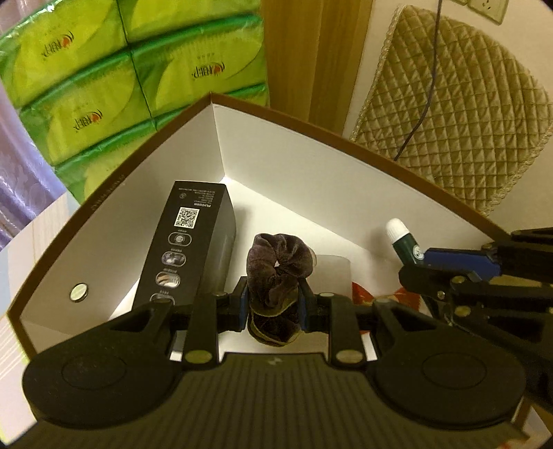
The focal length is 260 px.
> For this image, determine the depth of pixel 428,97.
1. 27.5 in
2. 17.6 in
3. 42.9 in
2.
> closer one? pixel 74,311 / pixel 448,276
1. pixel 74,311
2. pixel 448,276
2.
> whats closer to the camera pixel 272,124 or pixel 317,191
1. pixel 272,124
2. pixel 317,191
1.
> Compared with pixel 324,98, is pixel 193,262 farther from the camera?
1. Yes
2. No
2.
